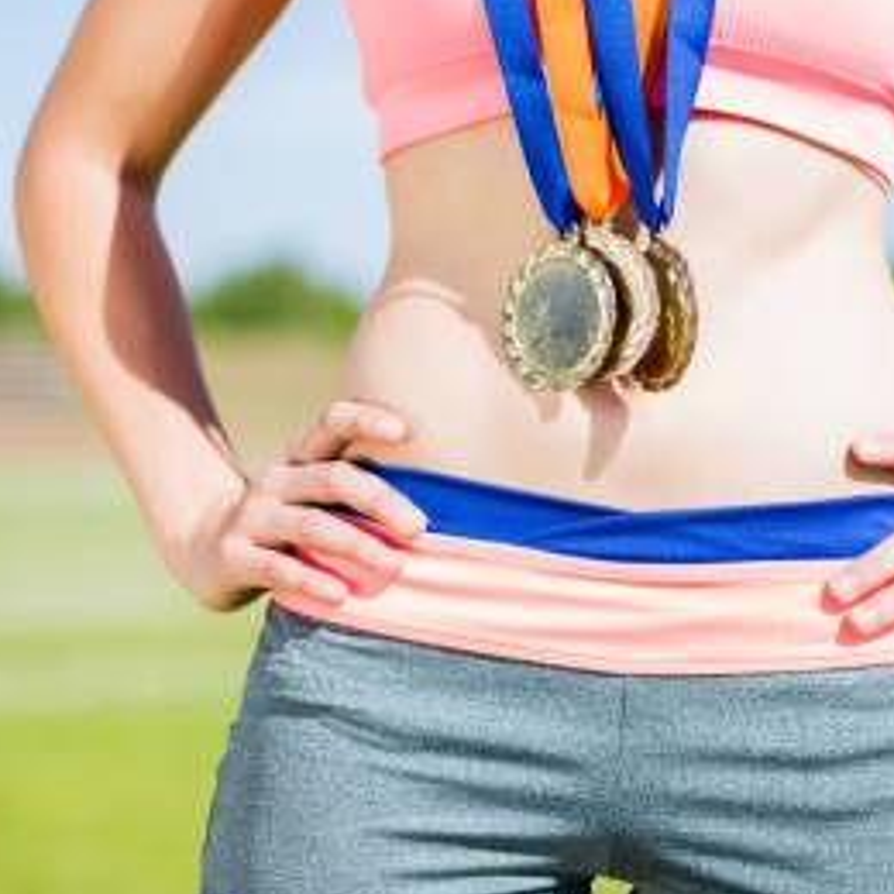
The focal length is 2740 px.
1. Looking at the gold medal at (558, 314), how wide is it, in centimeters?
5cm
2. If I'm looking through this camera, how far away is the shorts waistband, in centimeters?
119cm
